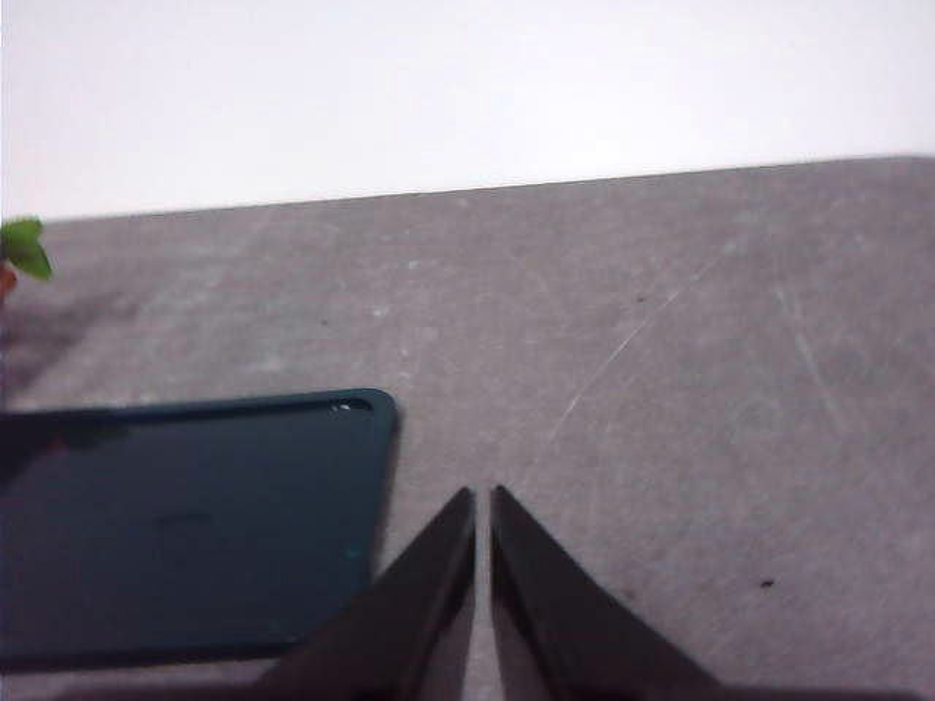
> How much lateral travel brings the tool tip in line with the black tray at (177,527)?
Left 0.137 m.
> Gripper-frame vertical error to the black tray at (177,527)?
Down 0.112 m.
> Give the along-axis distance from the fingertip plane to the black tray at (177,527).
Roughly 0.146 m.
